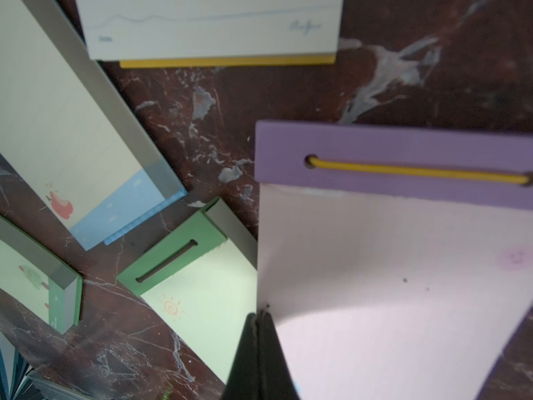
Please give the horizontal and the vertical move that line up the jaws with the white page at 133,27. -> 1.7 inches to the left / 4.0 inches up.
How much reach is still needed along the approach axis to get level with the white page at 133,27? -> 1.3 inches.
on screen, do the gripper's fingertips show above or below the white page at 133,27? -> Below.
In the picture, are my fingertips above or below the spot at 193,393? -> Above.
